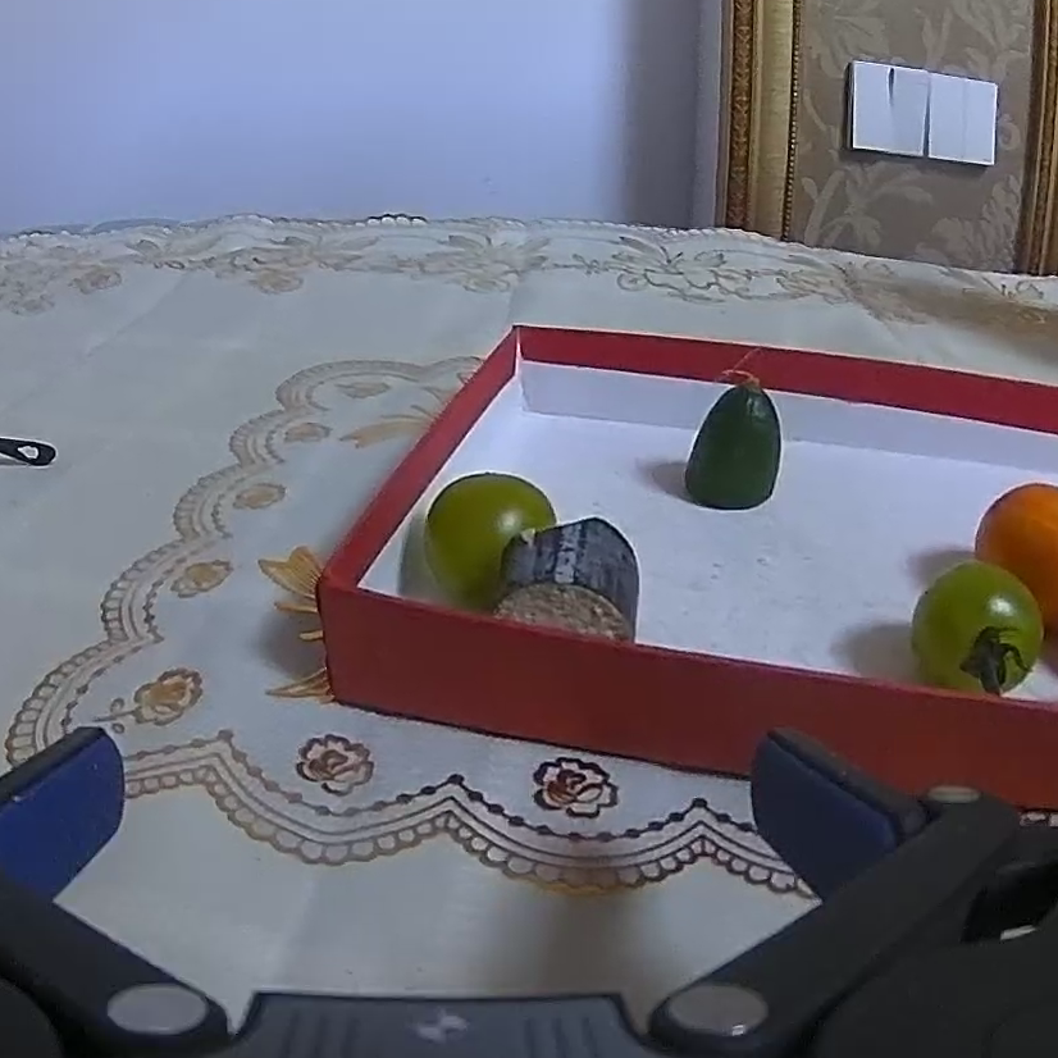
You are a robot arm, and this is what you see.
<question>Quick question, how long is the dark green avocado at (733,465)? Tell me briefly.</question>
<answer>Estimated 4.2 cm.</answer>
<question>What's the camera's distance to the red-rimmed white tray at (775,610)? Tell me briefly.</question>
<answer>24.8 cm, roughly.</answer>
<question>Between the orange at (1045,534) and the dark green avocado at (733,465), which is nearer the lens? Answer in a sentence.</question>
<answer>The closer one is the orange.</answer>
